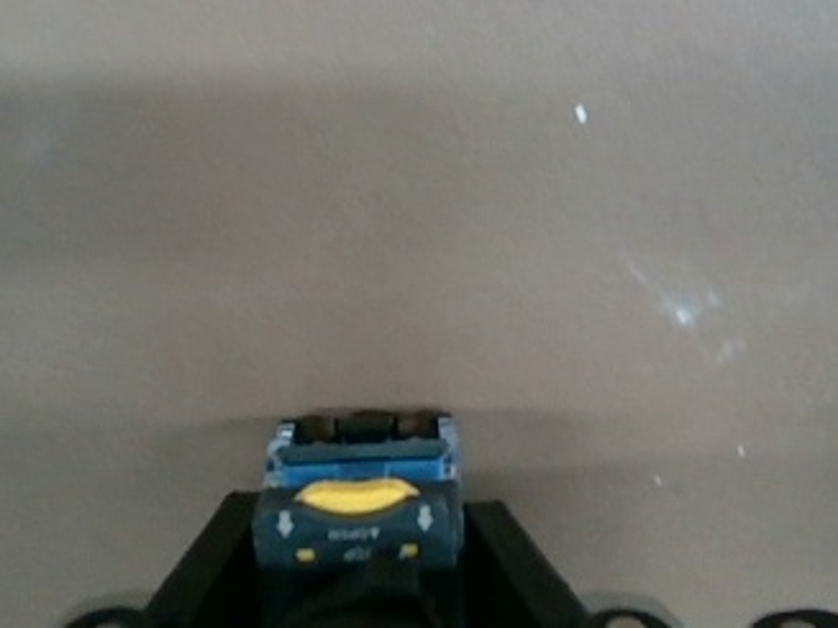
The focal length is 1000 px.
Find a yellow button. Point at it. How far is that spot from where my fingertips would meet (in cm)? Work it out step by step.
Where the fingertips would meet: at (371, 548), depth ≈ 16.4 cm
Yellow button: at (370, 495), depth ≈ 13.5 cm
Ahead = object depth − fingertip depth = 13.5 − 16.4 = -2.9 cm
Right of the fingertips ≈ 0.2 cm
Down from the fingertips ≈ -1.8 cm
Straight-line distance = √(ahead² + right² + down²) = √((-2.9)² + 0.2² + (-1.8)²) = 3.4 cm
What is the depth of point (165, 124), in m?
0.161
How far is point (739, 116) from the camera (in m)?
0.166
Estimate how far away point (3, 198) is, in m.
0.162
